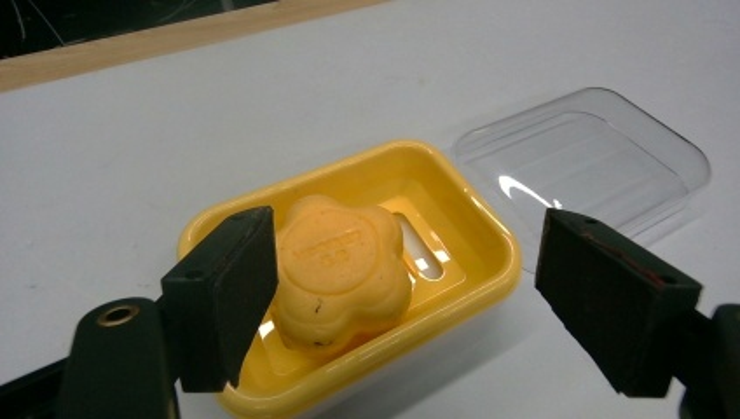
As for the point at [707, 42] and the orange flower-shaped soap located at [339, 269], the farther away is the point at [707, 42].
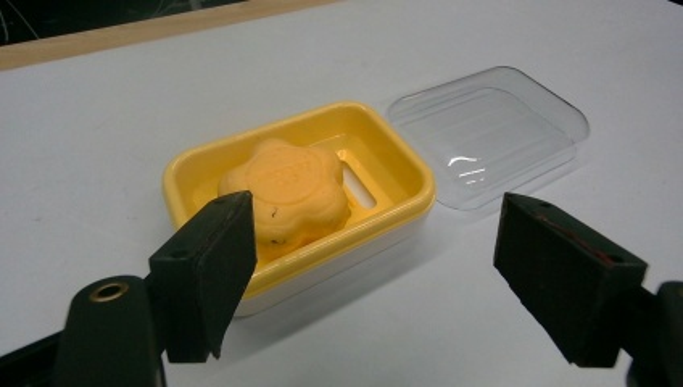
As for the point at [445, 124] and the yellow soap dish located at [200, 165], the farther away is the point at [445, 124].
